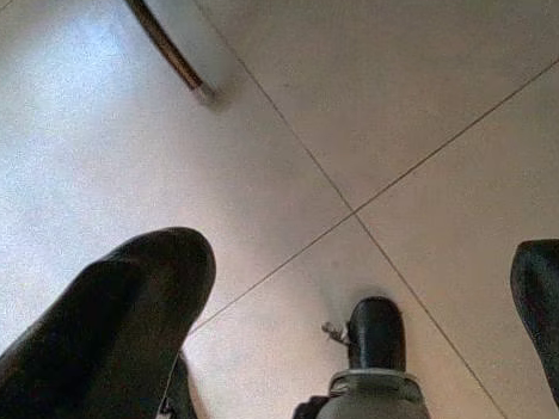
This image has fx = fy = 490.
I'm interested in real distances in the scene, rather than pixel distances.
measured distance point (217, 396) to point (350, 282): 9.3 inches
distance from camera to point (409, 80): 24.0 inches
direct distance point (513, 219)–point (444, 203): 3.3 inches
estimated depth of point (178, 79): 26.6 inches
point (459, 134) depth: 23.5 inches
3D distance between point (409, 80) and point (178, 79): 12.2 inches
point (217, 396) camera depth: 25.5 inches
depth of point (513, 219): 22.7 inches
